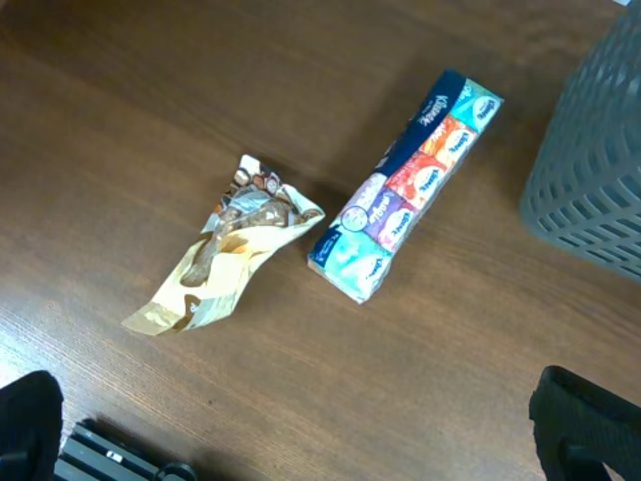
Q1. would the colourful tissue pack located at 355,249 be more than 110 millimeters across
A1. Nope.

